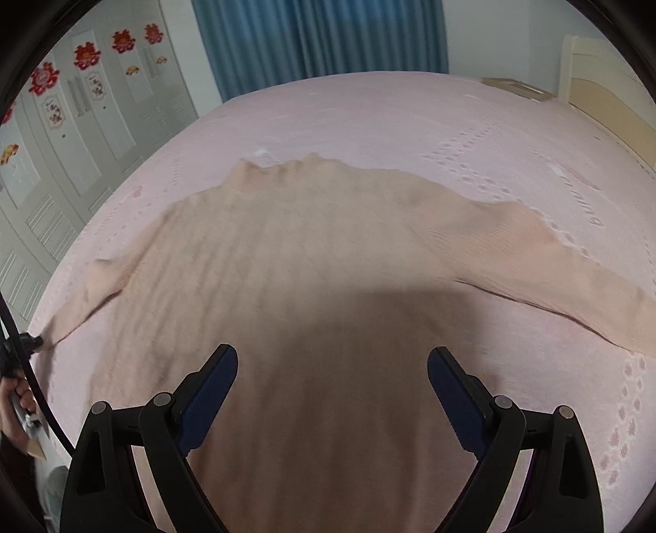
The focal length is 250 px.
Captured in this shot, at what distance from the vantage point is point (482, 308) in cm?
16.8

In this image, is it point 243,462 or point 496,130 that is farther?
point 496,130

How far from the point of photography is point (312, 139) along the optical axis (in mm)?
412

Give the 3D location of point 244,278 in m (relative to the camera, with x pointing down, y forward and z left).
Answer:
(-0.001, 0.214, 0.077)

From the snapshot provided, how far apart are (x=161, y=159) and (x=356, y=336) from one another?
86.7cm

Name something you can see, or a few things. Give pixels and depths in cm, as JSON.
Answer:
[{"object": "peach ribbed sweater", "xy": [311, 254], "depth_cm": 21.8}]

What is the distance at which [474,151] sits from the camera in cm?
31.9

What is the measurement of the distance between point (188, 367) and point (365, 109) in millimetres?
609

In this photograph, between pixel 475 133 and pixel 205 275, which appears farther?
pixel 475 133

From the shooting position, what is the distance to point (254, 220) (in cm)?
26.5

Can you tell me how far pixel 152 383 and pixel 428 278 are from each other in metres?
0.240

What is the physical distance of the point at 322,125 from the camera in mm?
459

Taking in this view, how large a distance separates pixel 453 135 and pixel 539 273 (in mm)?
313

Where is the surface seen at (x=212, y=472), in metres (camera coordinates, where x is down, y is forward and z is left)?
(0.125, 0.114, 0.077)

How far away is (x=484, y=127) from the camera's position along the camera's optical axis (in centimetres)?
38.6

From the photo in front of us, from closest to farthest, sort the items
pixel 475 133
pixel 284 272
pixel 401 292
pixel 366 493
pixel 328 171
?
1. pixel 366 493
2. pixel 401 292
3. pixel 284 272
4. pixel 328 171
5. pixel 475 133

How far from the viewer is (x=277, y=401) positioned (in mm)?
144

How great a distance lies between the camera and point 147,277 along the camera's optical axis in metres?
0.245
